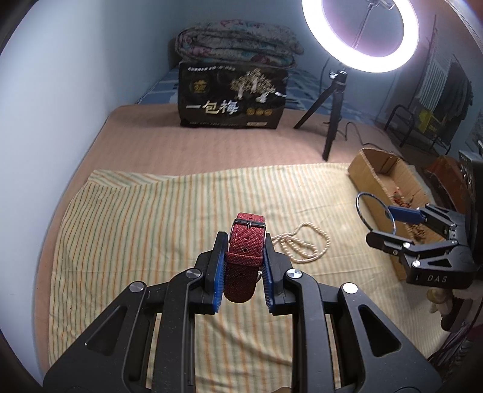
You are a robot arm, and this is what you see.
Input: Pick the farther one: the red watch strap seen at (246, 245) or the black tripod seen at (334, 118).
Output: The black tripod
Input: In the real world, how wide is the red watch strap seen at (246, 245)?
Output: Approx. 2.0 cm
Input: Is it the striped cloth seen at (136, 227) or the black printed bag seen at (232, 97) that's closer to the camera?
Output: The striped cloth
